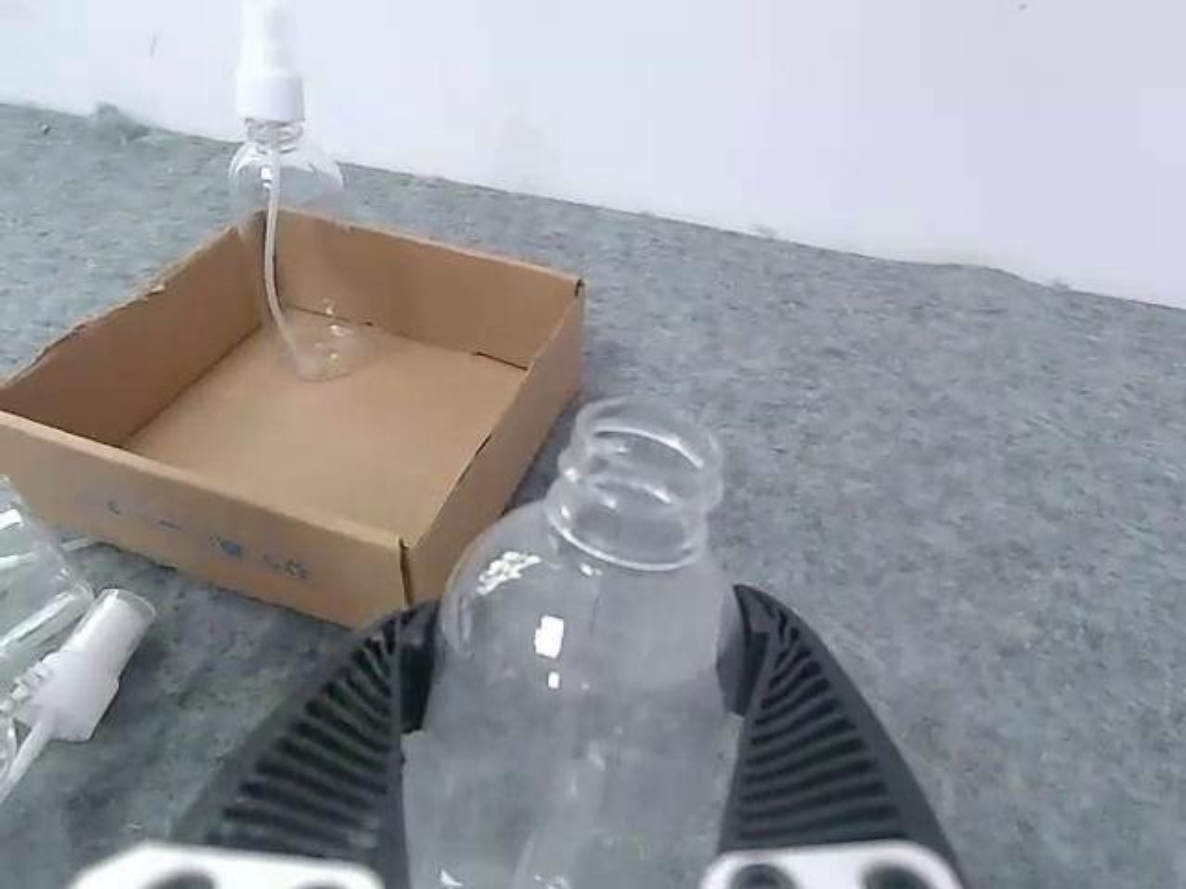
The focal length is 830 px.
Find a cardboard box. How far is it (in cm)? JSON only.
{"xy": [162, 434], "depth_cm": 35.0}
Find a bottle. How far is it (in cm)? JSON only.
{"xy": [566, 751], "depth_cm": 11.6}
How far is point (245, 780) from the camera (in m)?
0.09
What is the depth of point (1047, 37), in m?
0.42
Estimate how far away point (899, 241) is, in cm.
51.3
